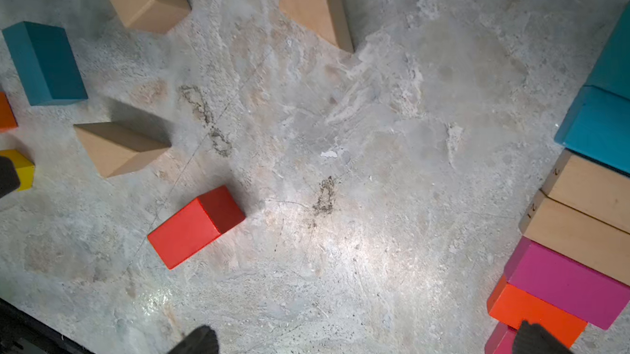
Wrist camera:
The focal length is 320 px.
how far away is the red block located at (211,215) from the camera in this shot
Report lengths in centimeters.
21.3 centimeters
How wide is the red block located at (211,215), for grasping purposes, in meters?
0.029 meters
